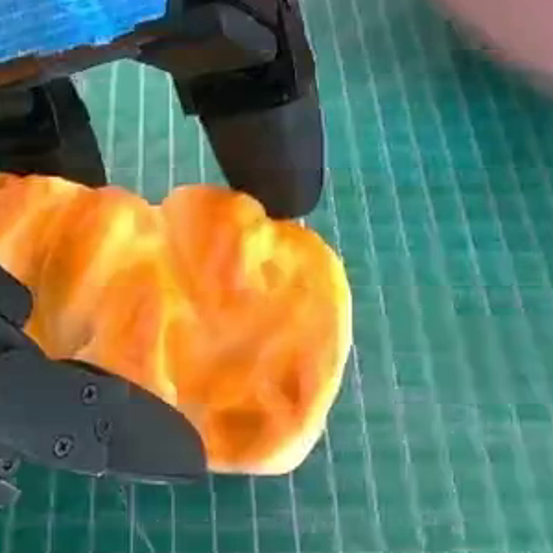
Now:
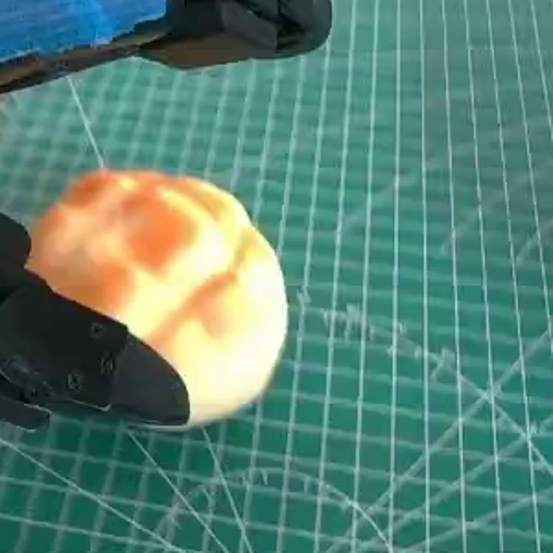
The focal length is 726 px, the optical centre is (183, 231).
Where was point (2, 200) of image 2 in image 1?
out of view
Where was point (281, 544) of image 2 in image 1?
hidden
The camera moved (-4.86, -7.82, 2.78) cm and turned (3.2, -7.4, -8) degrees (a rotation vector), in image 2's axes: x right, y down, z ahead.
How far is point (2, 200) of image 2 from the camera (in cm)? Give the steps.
Match in image 1: out of view, so can't triangulate
Depth: about 25.7 cm
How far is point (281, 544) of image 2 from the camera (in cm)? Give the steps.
Match in image 1: hidden, so can't triangulate
Depth: about 19.0 cm
